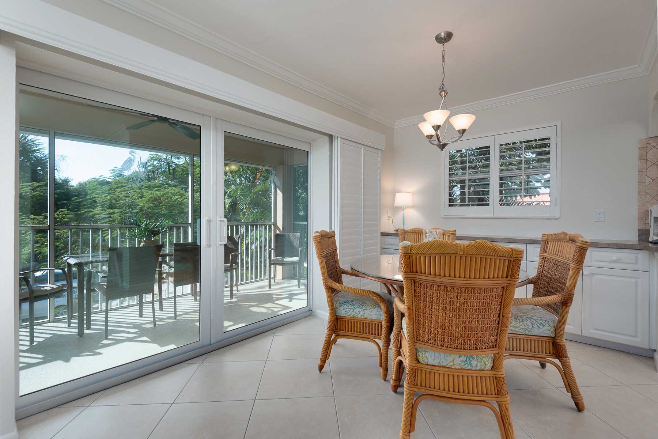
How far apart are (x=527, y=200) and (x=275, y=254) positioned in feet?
9.50

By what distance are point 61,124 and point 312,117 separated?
77.0 inches

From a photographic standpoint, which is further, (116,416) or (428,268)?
(116,416)

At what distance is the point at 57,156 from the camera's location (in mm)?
1859

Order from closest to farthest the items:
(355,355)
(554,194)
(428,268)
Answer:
(428,268) → (355,355) → (554,194)

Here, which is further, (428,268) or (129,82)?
(129,82)

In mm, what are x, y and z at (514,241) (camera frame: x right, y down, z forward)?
(1900, 228, 3041)

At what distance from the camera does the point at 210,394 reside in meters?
1.94

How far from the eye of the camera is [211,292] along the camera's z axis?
2.58 meters

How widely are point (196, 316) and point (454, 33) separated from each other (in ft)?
10.1

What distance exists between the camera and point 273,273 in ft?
10.5

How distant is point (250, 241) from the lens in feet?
9.78

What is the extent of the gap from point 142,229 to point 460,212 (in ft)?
11.4

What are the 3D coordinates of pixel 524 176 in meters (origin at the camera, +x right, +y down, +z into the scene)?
(2.23, -0.49, 3.38)

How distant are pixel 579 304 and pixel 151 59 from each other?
3.99 metres

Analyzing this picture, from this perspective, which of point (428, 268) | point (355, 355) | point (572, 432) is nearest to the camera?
point (428, 268)

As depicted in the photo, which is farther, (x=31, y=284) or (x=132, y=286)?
(x=132, y=286)

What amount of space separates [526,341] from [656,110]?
98.5 inches

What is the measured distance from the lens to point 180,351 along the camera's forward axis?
2.40 metres

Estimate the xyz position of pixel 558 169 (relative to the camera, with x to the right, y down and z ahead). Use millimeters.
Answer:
(2457, -537, 3186)

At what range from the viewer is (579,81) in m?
3.05

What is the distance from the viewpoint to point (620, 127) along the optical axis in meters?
2.89

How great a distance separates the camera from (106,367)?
2.04 m
